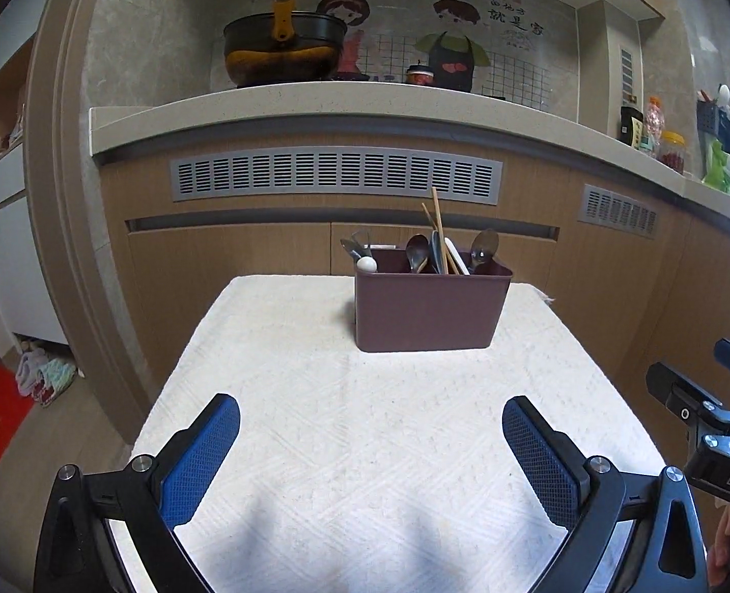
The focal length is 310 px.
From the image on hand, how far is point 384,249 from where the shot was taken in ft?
1.28

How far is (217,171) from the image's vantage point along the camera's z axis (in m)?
0.47

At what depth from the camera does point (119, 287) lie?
0.56 metres

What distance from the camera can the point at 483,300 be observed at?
34.9 cm

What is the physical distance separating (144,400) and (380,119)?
0.84 m

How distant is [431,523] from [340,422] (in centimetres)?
12.7

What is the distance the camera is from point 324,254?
553mm

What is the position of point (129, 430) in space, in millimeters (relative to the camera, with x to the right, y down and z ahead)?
(-682, 380, 653)

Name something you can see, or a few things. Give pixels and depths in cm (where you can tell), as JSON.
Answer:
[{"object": "yellow handle", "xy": [282, 22]}, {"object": "white-tipped utensil", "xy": [367, 263], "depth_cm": 33.2}, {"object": "brown plastic utensil holder", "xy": [430, 311], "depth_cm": 35.0}, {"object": "white cloth", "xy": [369, 443], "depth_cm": 25.7}]

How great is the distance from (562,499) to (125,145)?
0.71 metres

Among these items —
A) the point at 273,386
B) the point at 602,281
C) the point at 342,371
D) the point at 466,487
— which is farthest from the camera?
the point at 602,281

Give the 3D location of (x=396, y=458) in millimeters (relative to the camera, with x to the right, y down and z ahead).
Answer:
(27, 140, 243)

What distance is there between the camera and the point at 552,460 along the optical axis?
68 mm

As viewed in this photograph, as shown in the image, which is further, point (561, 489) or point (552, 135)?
point (552, 135)

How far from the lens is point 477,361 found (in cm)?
36.3

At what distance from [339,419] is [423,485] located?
102 mm

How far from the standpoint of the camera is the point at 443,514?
0.635ft

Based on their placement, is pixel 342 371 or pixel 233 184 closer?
pixel 342 371
